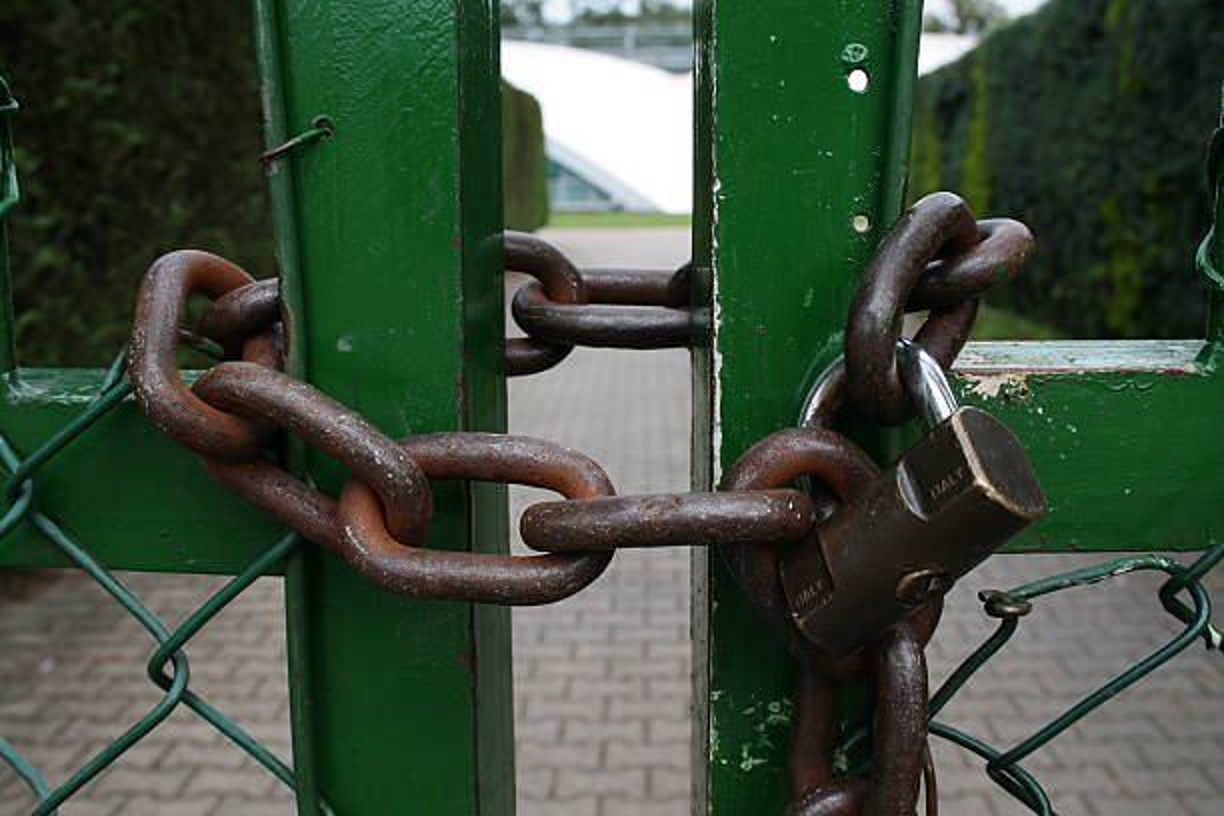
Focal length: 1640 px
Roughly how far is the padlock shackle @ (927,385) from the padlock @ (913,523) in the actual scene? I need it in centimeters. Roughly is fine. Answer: 4
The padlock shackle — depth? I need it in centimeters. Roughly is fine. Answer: 44
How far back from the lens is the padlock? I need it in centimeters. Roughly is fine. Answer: 41
